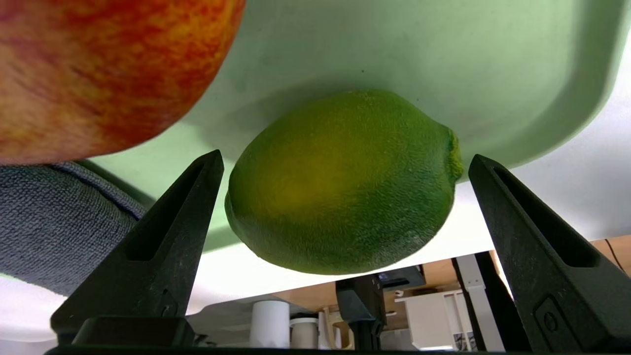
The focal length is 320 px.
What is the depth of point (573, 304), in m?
0.07
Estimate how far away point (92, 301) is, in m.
0.06
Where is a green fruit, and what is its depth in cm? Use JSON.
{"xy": [342, 183], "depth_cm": 8.7}
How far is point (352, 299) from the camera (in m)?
0.38
